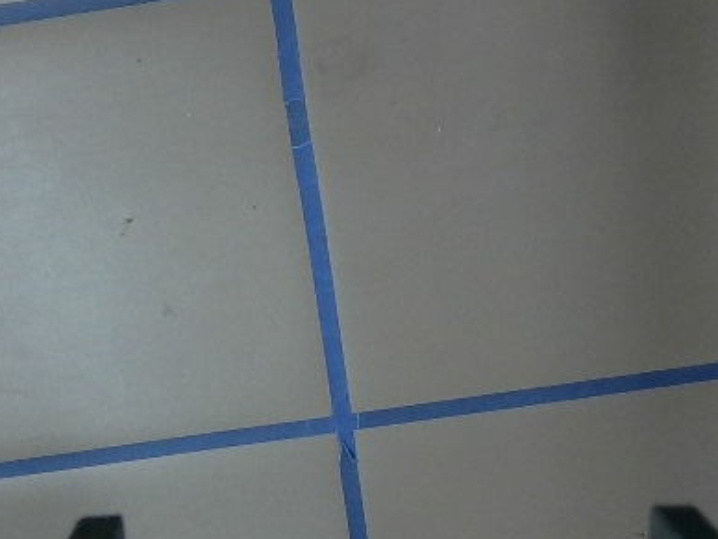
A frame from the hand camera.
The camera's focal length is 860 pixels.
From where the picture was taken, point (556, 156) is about 436 mm away.
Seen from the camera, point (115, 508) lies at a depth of 487 mm.
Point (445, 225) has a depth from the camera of 444 mm.
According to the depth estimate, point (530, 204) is 443 mm from the camera.
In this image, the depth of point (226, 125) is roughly 422 mm.
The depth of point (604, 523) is 505 mm.
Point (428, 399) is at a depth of 475 mm.
